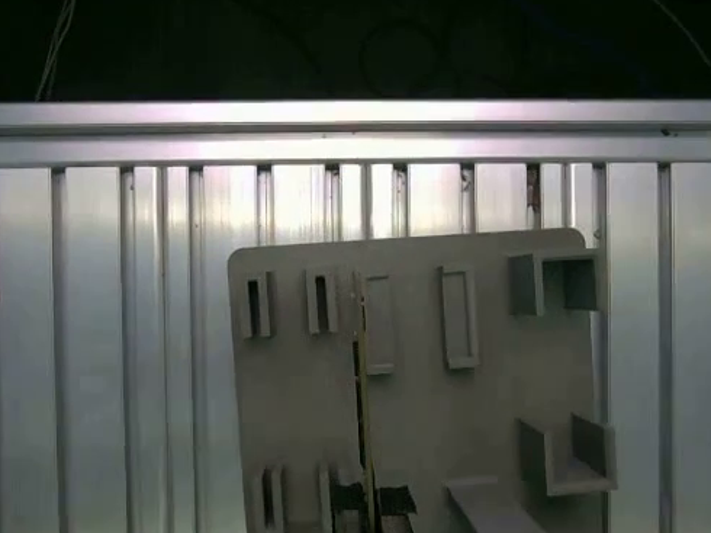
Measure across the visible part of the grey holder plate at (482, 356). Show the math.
Physical span ≈ 20.5 cm
Edges: (239, 419), (593, 398)
Span in pixels = √((593 - 239)² + (419 - 398)²) = 355 px
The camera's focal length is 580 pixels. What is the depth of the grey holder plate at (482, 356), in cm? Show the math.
Distance from the camera = focal length · physical span / span in pixels = 580 · 20.5 / 355 = 33.5 cm
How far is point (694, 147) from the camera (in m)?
0.34
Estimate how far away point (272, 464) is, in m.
0.33
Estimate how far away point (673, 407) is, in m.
0.34
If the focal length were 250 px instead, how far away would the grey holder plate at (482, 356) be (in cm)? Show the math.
Distance from the camera = focal length · physical span / span in pixels = 250 · 20.5 / 355 = 14.4 cm
